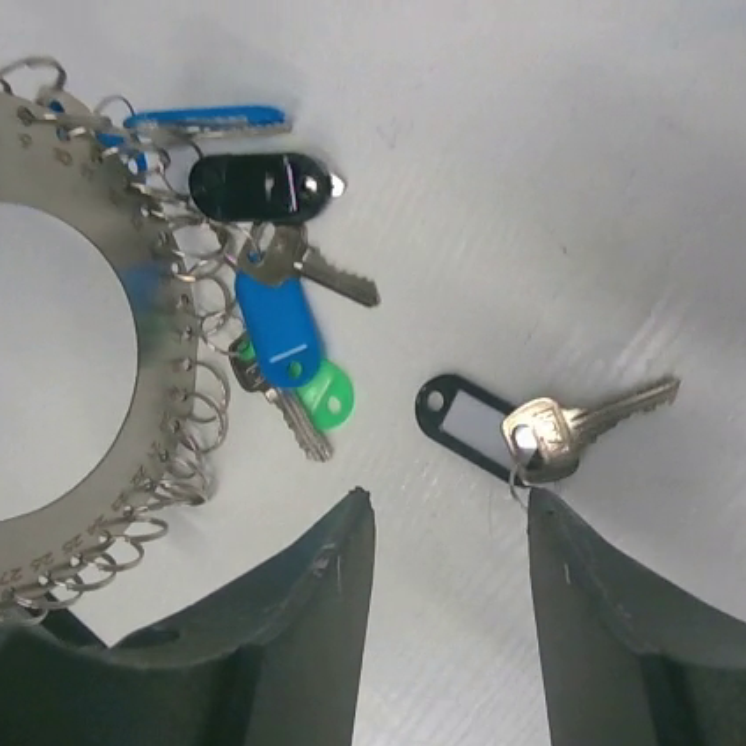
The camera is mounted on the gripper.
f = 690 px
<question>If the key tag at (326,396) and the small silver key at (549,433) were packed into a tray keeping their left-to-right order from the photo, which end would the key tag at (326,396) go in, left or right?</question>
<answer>Left</answer>
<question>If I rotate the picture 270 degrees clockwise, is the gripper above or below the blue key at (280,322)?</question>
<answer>Above</answer>
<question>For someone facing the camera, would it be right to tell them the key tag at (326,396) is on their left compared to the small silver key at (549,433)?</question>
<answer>No</answer>
